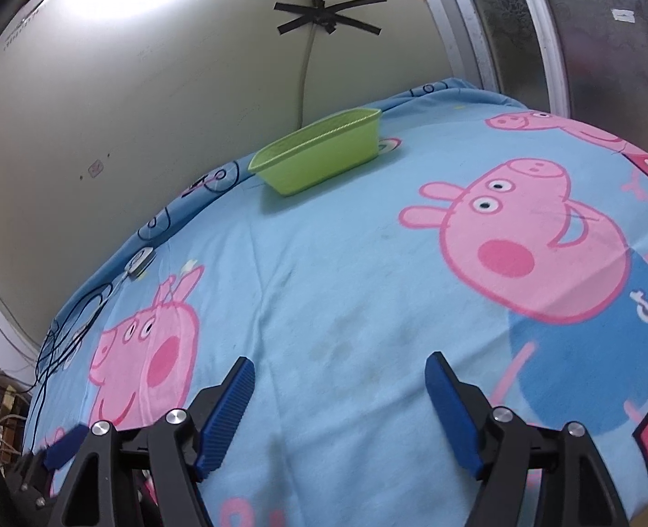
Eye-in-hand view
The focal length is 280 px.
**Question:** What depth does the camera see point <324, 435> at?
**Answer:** Close to 108 millimetres.

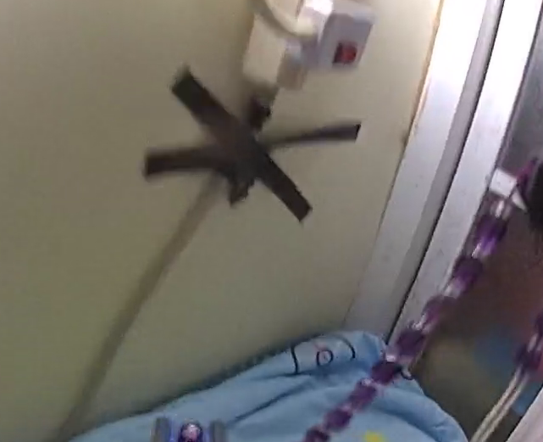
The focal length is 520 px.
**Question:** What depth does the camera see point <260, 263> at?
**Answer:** Close to 459 millimetres.

